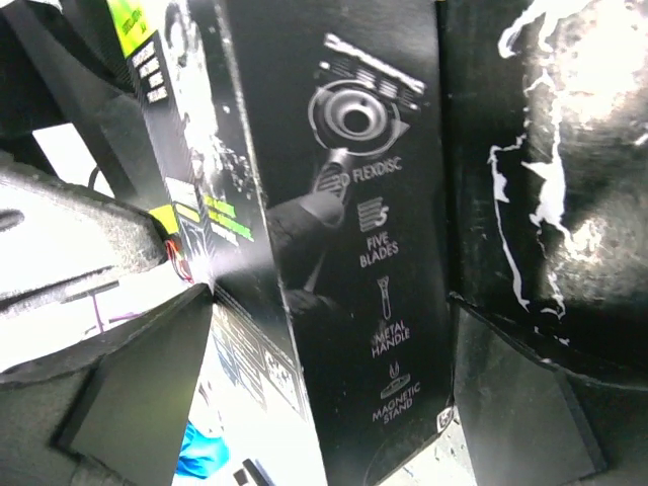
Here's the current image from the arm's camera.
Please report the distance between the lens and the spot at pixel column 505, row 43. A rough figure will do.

roughly 86 mm

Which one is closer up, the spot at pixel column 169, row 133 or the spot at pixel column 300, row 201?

the spot at pixel column 300, row 201

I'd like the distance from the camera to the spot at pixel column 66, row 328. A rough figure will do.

roughly 709 mm

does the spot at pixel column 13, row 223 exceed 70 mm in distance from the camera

yes

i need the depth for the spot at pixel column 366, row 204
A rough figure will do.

roughly 95 mm

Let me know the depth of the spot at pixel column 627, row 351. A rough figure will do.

roughly 87 mm

